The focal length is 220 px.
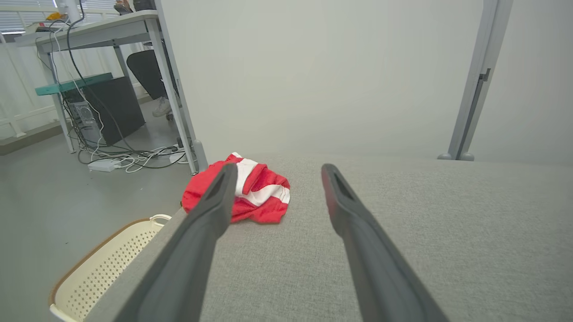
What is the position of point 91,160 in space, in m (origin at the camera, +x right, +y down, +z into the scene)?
(-1.318, 0.045, 1.420)

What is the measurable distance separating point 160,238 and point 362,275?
363 millimetres

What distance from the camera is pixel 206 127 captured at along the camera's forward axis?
917 millimetres

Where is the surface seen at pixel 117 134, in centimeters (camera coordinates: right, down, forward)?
(-133.4, -15.2, 167.3)

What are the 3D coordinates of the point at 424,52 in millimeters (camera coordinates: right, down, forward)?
(376, -279, 590)

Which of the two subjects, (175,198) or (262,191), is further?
(175,198)

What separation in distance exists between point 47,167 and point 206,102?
1.456 m

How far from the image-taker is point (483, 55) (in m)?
0.559

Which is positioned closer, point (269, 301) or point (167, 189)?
point (269, 301)

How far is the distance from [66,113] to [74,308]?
1660 millimetres

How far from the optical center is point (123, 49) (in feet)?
5.924

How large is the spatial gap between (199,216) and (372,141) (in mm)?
744

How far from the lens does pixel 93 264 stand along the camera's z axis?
551 mm

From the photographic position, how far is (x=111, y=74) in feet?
5.435

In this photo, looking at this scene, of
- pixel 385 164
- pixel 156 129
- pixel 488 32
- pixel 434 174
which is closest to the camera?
pixel 434 174

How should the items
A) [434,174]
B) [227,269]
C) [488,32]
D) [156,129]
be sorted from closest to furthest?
[227,269]
[434,174]
[488,32]
[156,129]

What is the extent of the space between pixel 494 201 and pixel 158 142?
181.9cm

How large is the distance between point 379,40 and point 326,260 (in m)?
0.605

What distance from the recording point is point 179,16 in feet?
2.405

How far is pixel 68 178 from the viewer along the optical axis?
1252 millimetres

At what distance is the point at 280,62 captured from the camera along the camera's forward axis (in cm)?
71.0

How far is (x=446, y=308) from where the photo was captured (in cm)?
19.7
